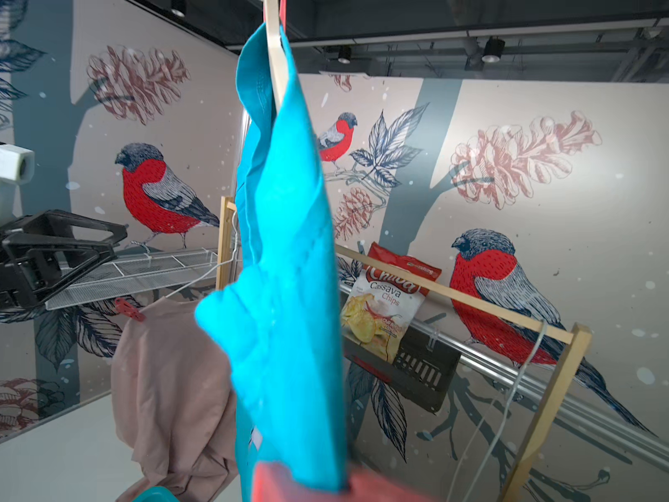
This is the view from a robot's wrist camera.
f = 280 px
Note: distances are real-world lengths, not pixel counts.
the spot at x=632, y=307 / the spot at x=584, y=230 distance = 14.2 cm
depth of the spot at x=584, y=230 = 55.7 cm
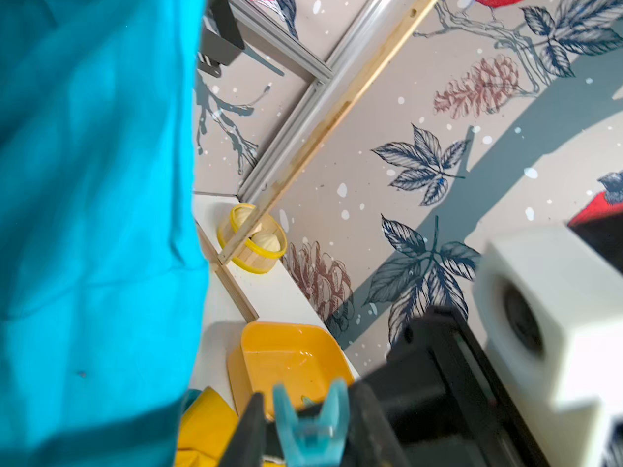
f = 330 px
the spot at x=598, y=298 / the spot at x=517, y=107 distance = 73.9 cm
depth of the spot at x=517, y=107 = 66.8 cm
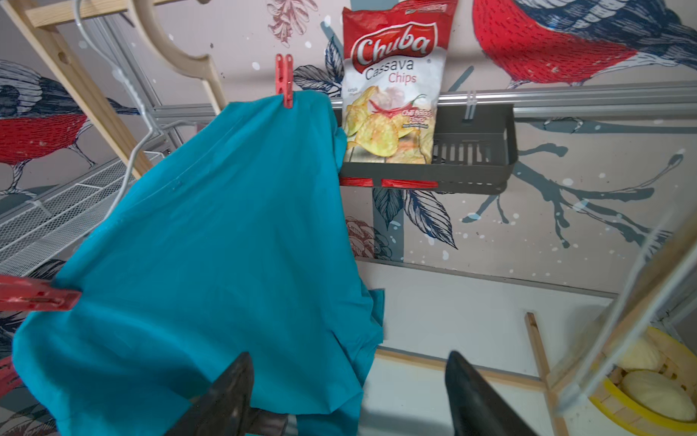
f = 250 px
the spot at x=460, y=84 / the spot at x=558, y=348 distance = 52.6 cm
depth of the spot at x=197, y=146 = 22.4 cm
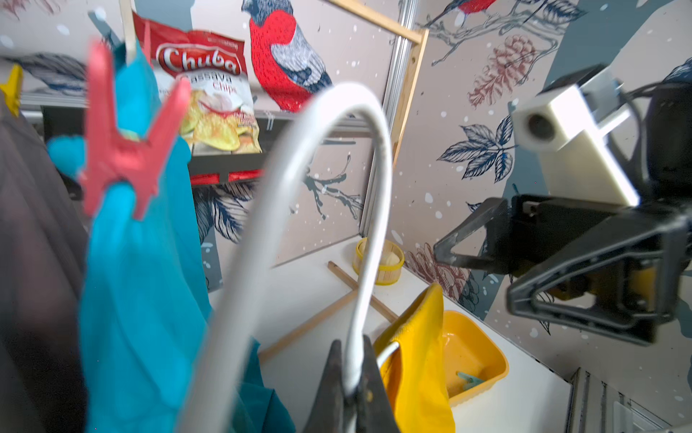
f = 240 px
the spot at x=315, y=297 / the spot at x=476, y=118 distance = 64.5 cm
depth of the spot at x=109, y=245 = 7.1 cm
